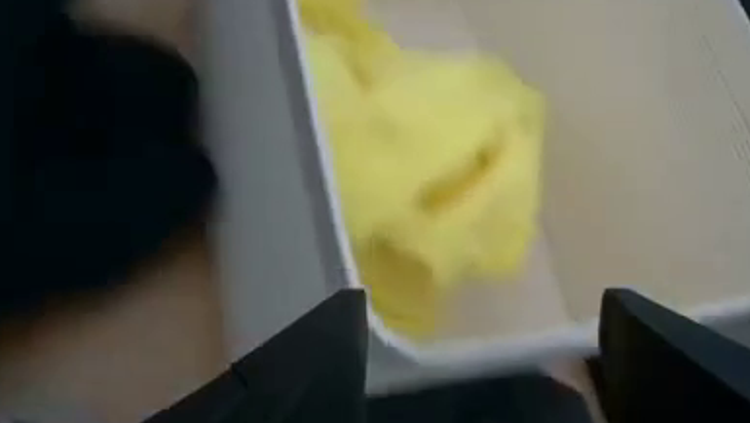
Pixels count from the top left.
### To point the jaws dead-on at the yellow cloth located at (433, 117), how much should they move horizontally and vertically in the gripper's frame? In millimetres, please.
Left by 4 millimetres / down by 25 millimetres

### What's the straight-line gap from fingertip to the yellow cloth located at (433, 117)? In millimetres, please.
Around 256 millimetres

